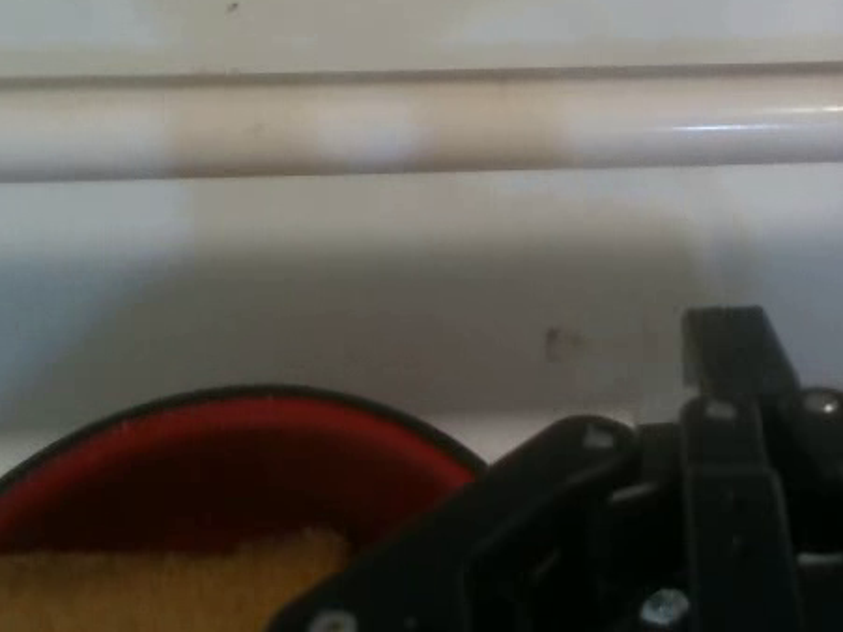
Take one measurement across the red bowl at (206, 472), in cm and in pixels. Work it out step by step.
Real span ≈ 9.6 cm
Opposite edges: (3, 478), (479, 461)
Span in the image = √((479 − 3)² + (478 − 461)²) = 476 px
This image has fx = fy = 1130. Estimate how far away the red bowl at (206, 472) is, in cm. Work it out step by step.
Depth = focal length × real span ÷ span in the image = 1130 × 9.6 ÷ 476 = 22.8 cm
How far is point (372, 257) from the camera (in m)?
0.315
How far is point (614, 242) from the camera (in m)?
0.321
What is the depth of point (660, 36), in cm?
35.5
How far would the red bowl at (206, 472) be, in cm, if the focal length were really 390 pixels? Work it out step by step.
Depth = focal length × real span ÷ span in the image = 390 × 9.6 ÷ 476 = 7.9 cm
